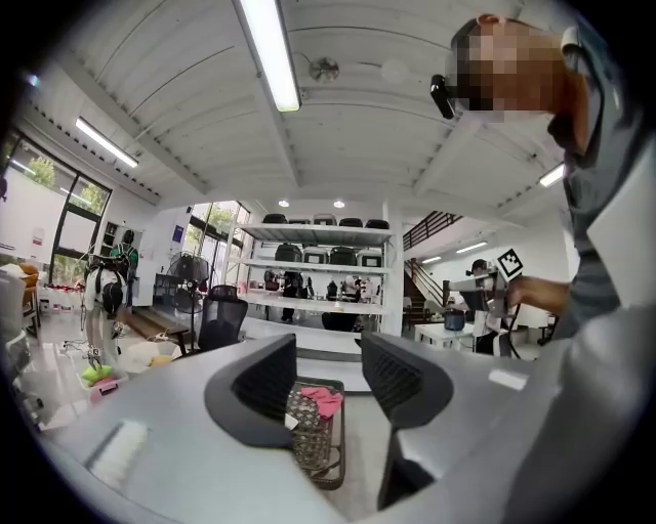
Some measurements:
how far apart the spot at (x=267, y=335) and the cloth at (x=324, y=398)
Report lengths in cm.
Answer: 116 centimeters
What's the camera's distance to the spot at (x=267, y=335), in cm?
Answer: 153 centimeters
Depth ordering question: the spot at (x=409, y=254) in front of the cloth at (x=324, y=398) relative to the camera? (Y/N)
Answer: N
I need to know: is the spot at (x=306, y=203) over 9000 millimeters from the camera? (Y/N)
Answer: N
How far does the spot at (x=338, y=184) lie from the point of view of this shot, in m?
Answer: 2.30 meters
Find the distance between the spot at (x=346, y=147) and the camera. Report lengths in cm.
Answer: 167 centimeters
